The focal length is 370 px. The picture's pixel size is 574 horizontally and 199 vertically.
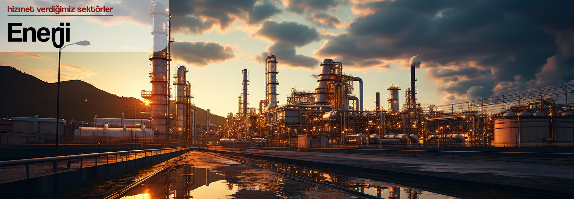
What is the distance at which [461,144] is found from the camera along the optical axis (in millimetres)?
48188

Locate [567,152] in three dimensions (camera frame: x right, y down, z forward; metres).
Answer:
(25.81, 4.86, 34.22)

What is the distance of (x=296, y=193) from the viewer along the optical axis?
1056 cm

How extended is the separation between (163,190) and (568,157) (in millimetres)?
25064

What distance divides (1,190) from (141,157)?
607 inches

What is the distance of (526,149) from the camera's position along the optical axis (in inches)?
1519

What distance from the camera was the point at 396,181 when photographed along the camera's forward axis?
14.1 meters

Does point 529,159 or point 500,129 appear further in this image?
point 500,129

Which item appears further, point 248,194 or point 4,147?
point 4,147

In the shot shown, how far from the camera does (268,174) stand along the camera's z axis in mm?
16891

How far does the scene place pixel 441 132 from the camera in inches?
2899

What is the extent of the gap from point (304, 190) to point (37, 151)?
41685mm

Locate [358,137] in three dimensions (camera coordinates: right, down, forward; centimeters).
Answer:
(1298, 686, 6706)

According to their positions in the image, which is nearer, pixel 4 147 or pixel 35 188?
pixel 35 188

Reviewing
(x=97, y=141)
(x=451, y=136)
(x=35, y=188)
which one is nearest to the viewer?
(x=35, y=188)

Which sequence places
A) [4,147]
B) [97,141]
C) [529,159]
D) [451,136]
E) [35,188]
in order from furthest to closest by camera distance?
1. [451,136]
2. [97,141]
3. [4,147]
4. [529,159]
5. [35,188]

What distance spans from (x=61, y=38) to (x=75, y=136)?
43.6 metres

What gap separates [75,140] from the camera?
59.1 m

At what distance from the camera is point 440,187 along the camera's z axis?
12234 millimetres

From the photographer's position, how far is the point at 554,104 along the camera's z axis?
53.3 meters

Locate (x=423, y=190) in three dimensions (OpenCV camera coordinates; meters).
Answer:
(4.16, 2.78, 11.36)

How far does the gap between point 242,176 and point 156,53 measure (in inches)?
2480

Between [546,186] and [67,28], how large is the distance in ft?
88.6
